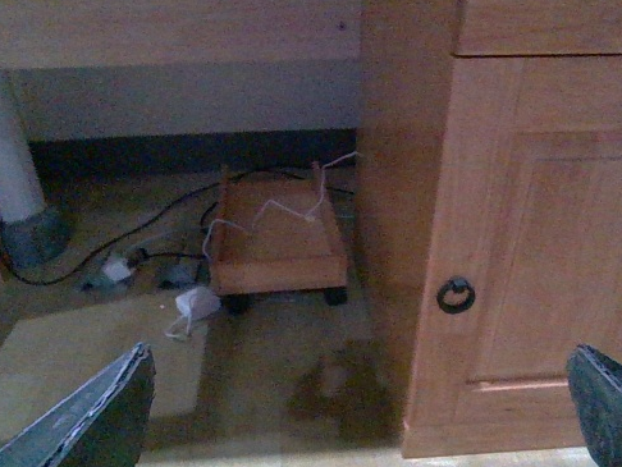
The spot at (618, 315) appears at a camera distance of 0.57m.
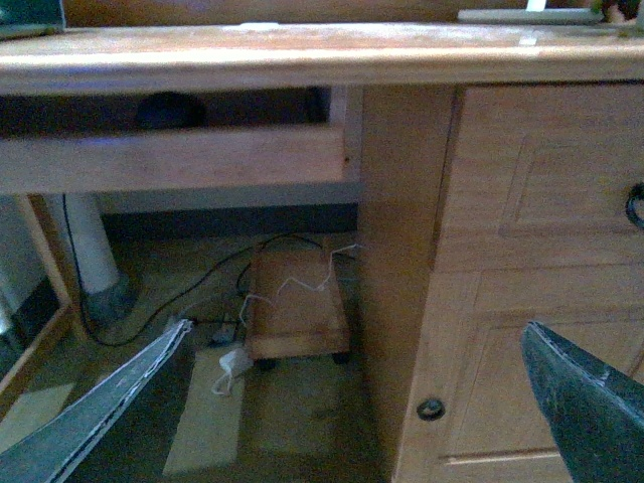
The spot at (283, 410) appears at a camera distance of 0.90m.
